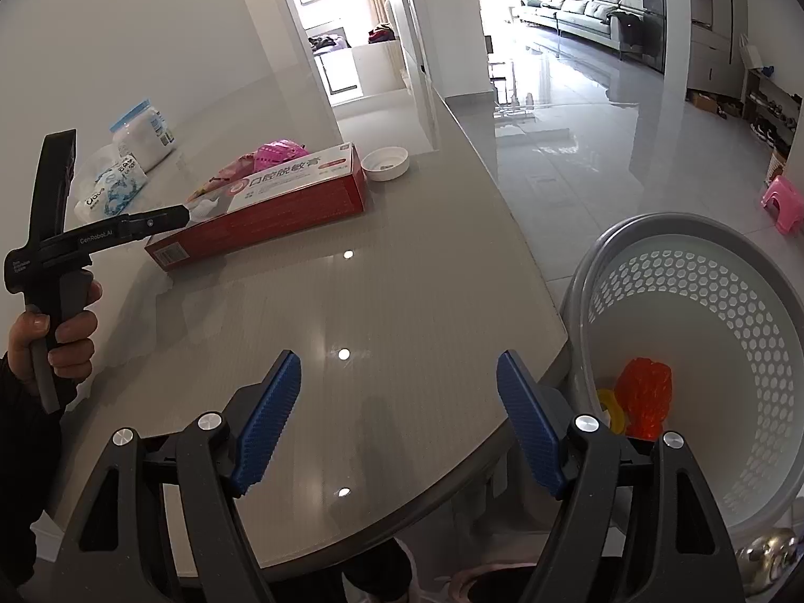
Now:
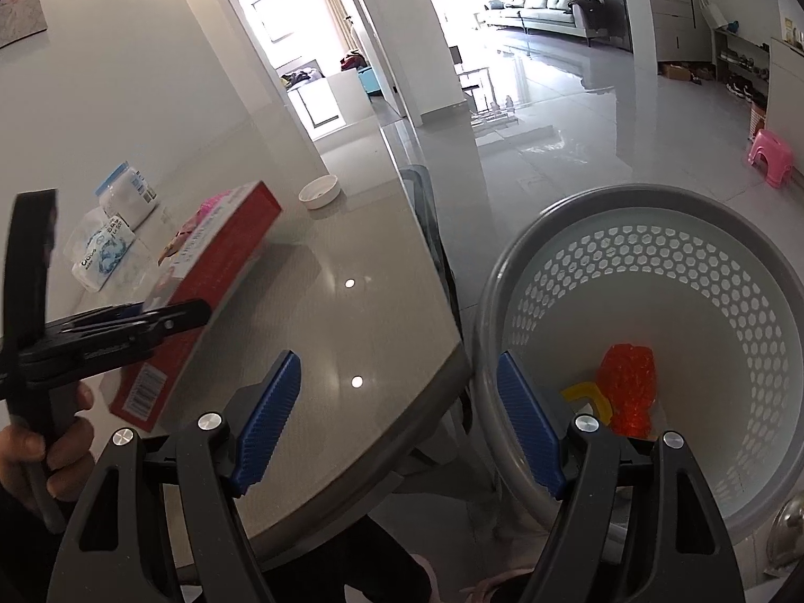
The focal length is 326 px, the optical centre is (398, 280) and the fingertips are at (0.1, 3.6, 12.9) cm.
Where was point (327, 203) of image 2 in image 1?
[394, 177]
